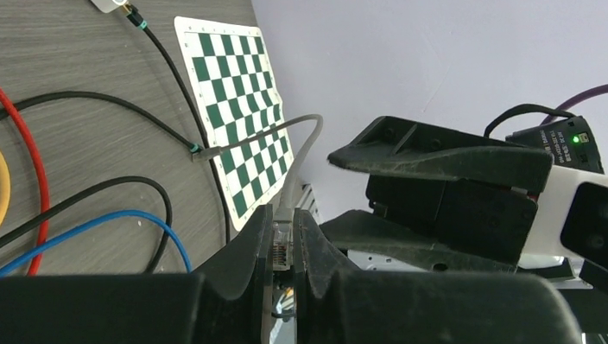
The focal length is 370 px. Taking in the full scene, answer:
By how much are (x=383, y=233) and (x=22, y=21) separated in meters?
0.34

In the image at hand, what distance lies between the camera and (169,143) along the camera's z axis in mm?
471

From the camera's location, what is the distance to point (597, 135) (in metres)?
0.78

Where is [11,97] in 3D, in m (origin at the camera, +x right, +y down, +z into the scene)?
(-0.239, -0.061, 0.289)

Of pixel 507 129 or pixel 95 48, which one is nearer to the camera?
pixel 95 48

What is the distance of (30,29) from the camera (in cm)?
31.1

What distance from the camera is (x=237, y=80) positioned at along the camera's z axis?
673mm

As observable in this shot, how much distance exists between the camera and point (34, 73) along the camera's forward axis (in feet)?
1.02

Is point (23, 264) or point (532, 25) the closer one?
point (23, 264)

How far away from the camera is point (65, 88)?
337 millimetres

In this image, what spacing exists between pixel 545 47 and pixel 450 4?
7.99 inches

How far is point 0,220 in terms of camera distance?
220 millimetres

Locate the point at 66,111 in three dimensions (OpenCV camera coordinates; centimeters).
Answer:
(-22.2, -5.6, 33.6)

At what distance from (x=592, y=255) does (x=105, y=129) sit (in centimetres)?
41.0

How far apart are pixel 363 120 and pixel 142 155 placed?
56.9cm

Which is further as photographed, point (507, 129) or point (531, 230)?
point (507, 129)

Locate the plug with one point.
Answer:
(281, 248)

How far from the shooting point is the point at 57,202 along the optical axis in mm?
314
